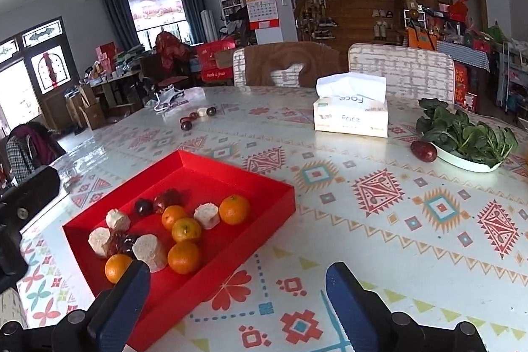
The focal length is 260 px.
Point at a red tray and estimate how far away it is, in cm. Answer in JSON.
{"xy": [202, 179], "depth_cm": 40.5}
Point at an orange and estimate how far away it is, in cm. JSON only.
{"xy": [235, 207], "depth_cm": 29.0}
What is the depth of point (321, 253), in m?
0.250
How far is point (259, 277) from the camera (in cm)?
24.4
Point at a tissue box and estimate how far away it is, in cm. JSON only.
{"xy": [336, 114], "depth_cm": 42.7}
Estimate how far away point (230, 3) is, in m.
5.609
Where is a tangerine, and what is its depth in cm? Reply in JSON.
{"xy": [172, 213], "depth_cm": 29.7}
